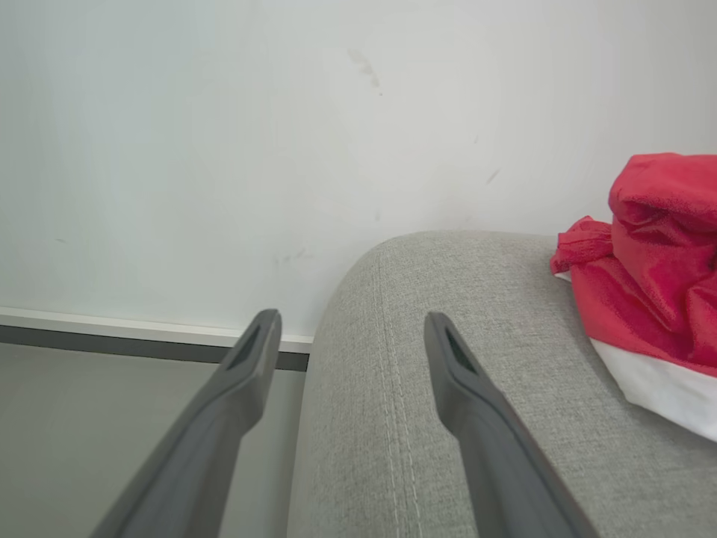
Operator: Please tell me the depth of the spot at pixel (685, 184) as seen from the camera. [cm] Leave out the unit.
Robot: 14.6
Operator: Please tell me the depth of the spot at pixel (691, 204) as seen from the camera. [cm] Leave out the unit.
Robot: 14.0
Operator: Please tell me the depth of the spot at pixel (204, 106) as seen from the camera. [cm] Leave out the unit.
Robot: 37.3
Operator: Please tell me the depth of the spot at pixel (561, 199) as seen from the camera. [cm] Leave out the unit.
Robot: 43.3
